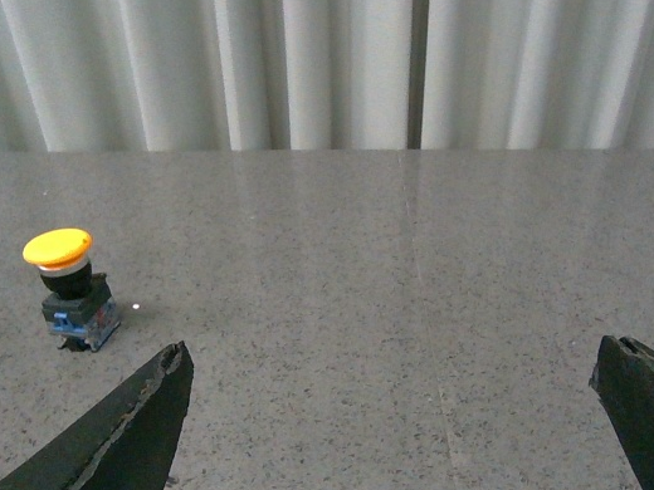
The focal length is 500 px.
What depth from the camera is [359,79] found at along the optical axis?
659mm

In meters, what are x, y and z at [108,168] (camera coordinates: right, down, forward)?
(-0.267, -0.093, 0.616)

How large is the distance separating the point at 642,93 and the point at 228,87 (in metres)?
0.547

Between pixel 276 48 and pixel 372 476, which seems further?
pixel 276 48

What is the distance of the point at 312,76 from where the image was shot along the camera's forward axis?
25.21 inches

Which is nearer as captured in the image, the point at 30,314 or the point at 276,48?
the point at 30,314

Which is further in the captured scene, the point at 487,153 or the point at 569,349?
the point at 487,153

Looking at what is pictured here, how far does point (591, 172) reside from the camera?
59.0 centimetres

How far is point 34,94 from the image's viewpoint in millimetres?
648

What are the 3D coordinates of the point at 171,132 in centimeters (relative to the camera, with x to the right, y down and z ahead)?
(-21.1, -15.3, 68.2)

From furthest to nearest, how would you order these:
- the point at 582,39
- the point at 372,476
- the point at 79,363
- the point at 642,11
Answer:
1. the point at 582,39
2. the point at 642,11
3. the point at 79,363
4. the point at 372,476

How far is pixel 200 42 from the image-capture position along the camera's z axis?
652 mm

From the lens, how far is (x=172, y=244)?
45.7 cm

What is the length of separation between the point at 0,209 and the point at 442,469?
50.6 cm

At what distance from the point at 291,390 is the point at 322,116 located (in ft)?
1.483

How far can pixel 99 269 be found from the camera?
16.61 inches

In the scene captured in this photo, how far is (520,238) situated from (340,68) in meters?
0.342

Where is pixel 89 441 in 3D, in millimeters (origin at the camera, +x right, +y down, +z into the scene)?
(-33, 28, 71)

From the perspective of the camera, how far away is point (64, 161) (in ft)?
2.092

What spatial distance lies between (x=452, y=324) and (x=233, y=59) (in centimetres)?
44.4

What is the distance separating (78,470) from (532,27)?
0.669 m

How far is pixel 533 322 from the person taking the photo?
0.354 m

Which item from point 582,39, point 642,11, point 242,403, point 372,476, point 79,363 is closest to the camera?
point 372,476
